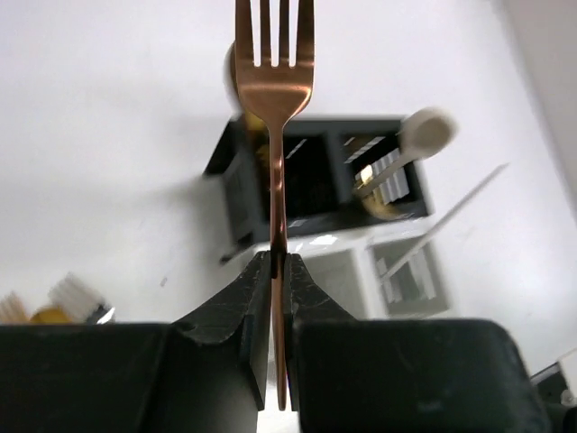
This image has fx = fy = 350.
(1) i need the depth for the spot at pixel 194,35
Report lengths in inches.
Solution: Depth: 17.2 inches.
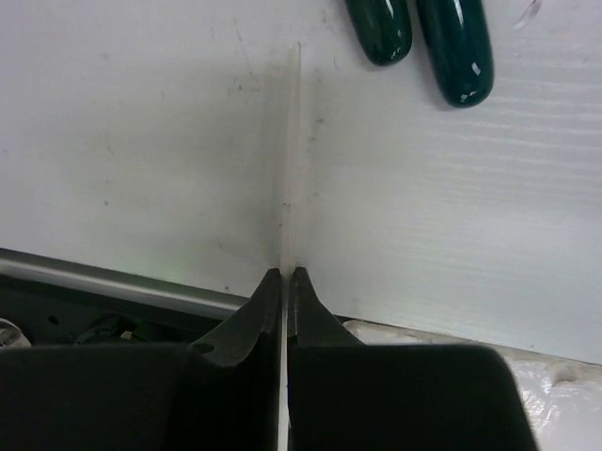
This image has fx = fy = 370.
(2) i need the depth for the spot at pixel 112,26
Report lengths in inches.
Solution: Depth: 4.9 inches.
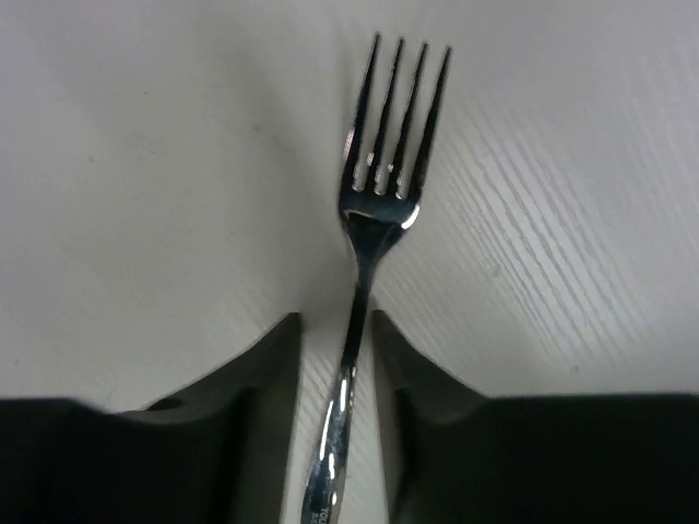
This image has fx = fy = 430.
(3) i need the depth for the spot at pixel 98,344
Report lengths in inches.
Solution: Depth: 6.2 inches.
